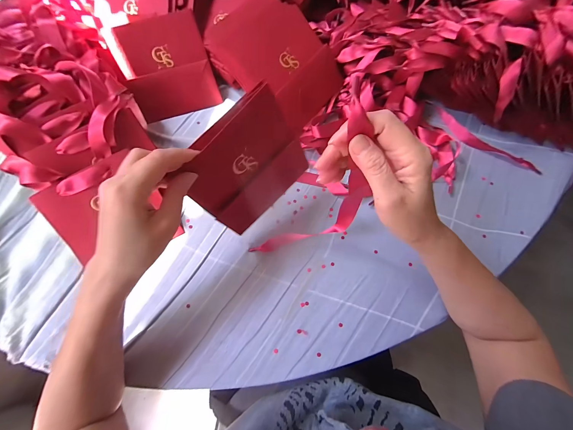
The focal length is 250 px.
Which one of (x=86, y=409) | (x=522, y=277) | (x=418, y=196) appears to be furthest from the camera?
(x=522, y=277)

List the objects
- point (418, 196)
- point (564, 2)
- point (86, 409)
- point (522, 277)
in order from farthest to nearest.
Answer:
point (522, 277) > point (564, 2) > point (86, 409) > point (418, 196)

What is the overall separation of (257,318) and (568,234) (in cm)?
159.4

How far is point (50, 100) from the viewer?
32.4 centimetres

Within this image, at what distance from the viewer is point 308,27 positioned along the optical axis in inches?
15.48

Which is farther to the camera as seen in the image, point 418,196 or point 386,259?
point 386,259

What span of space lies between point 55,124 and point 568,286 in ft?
6.225

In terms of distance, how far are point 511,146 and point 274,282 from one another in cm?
44.2

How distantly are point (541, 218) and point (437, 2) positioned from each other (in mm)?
370

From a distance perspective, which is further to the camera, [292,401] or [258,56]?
[258,56]

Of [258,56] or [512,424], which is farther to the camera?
[258,56]

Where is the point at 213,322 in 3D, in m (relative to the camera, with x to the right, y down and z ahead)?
(-0.097, 0.142, 0.324)

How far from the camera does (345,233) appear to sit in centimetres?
36.0

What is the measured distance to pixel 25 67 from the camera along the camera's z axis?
0.324 m

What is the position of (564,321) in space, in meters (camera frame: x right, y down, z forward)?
(1.353, 0.520, 1.194)

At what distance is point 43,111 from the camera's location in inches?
12.63

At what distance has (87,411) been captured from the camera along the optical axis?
246mm

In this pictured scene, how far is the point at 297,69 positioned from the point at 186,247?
1.066ft

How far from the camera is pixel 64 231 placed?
0.338 meters

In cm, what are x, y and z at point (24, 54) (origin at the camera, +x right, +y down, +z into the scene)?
(-34.4, -21.0, 32.2)

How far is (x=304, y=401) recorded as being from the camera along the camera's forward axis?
0.278 m

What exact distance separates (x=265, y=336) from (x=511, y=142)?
1.624 ft

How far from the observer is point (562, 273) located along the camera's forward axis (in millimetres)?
1172
